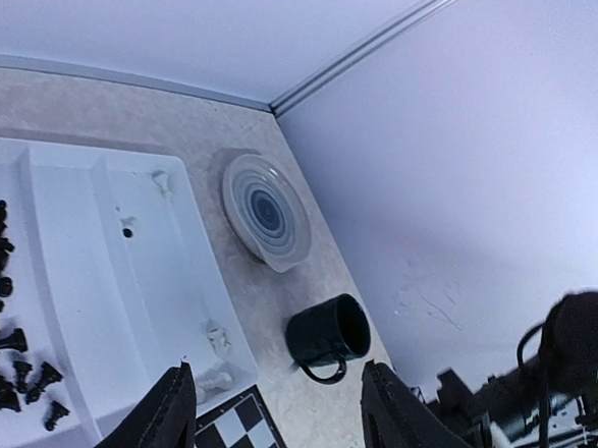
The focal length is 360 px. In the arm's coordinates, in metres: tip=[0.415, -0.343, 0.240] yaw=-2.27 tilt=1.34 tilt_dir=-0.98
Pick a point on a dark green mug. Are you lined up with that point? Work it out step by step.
Dark green mug: pixel (327, 333)
Spot straight below the gripper: (54, 413)
Gap right in the image ≈ 0.279 m
Gap up in the image ≈ 0.146 m
Image right, in the arm's axes = (cos(yaw), sin(yaw)) = (cos(-2.27), sin(-2.27)) = (-0.644, -0.765)
Image up, in the arm's axes = (-sin(yaw), cos(yaw)) = (0.765, -0.644)
Move = gap right × image right + gap up × image up = 0.279 × (-0.644, -0.765) + 0.146 × (0.765, -0.644) = (-0.068, -0.307) m
New position = tip + move = (0.415, -0.343) + (-0.068, -0.307) = (0.347, -0.650) m
Distance to move = √((-0.068)² + (-0.307)²) = 0.314 m
Lined up (within 0.02 m)? 0.314 ≥ 0.02, so no
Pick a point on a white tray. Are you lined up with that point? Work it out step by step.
White tray: pixel (112, 308)
Spot straight below the gripper: (54, 413)
Gap right in the image ≈ 0.032 m
Gap up in the image ≈ 0.108 m
Image right, in the arm's axes = (cos(yaw), sin(yaw)) = (cos(-2.27), sin(-2.27)) = (-0.644, -0.765)
Image up, in the arm's axes = (-sin(yaw), cos(yaw)) = (0.765, -0.644)
Move = gap right × image right + gap up × image up = 0.032 × (-0.644, -0.765) + 0.108 × (0.765, -0.644) = (0.062, -0.094) m
New position = tip + move = (0.415, -0.343) + (0.062, -0.094) = (0.477, -0.437) m
Distance to move = √(0.062² + (-0.094)²) = 0.113 m
Lined up (within 0.02 m)? 0.113 ≥ 0.02, so no
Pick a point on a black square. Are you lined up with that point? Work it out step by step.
Black square: pixel (248, 411)
Spot straight below the gripper: (54, 413)
Gap right in the image ≈ 0.195 m
Gap up in the image ≈ 0.043 m
Image right, in the arm's axes = (cos(yaw), sin(yaw)) = (cos(-2.27), sin(-2.27)) = (-0.644, -0.765)
Image up, in the arm's axes = (-sin(yaw), cos(yaw)) = (0.765, -0.644)
Move = gap right × image right + gap up × image up = 0.195 × (-0.644, -0.765) + 0.043 × (0.765, -0.644) = (-0.093, -0.177) m
New position = tip + move = (0.415, -0.343) + (-0.093, -0.177) = (0.322, -0.520) m
Distance to move = √((-0.093)² + (-0.177)²) = 0.200 m
Lined up (within 0.02 m)? 0.200 ≥ 0.02, so no
